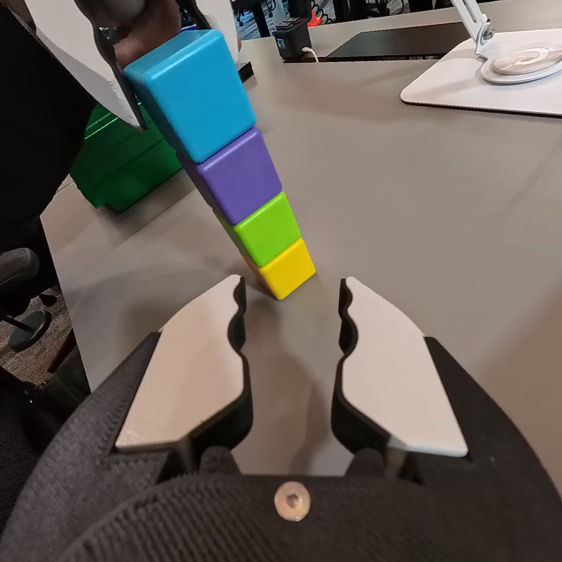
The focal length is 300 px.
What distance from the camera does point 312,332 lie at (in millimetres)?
220

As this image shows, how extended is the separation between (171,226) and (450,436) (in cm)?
39.5

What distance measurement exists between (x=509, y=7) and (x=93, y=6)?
561 millimetres

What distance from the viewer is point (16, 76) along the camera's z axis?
0.24m

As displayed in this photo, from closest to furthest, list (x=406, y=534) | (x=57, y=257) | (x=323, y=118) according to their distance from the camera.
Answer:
(x=406, y=534)
(x=323, y=118)
(x=57, y=257)

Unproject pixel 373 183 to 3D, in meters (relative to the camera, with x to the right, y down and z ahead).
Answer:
(0.096, -0.099, 0.304)

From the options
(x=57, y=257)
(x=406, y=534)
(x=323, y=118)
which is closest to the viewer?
(x=406, y=534)

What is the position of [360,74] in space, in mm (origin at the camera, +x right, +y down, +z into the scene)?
(129, -325, 482)

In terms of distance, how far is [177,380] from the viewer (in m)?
0.08

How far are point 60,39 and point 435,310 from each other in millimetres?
248

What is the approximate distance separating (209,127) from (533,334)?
211mm

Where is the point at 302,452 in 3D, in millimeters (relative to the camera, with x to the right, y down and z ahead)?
(14, 103, 171)

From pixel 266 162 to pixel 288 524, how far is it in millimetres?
168

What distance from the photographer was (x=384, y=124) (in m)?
0.36

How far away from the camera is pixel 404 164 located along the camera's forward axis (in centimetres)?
30.3

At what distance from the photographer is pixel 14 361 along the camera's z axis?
159.3 centimetres

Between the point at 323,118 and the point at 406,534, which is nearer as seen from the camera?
the point at 406,534

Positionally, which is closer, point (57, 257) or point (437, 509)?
point (437, 509)

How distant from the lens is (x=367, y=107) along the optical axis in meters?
0.41

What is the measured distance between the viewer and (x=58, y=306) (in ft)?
5.77

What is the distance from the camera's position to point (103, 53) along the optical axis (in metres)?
0.15
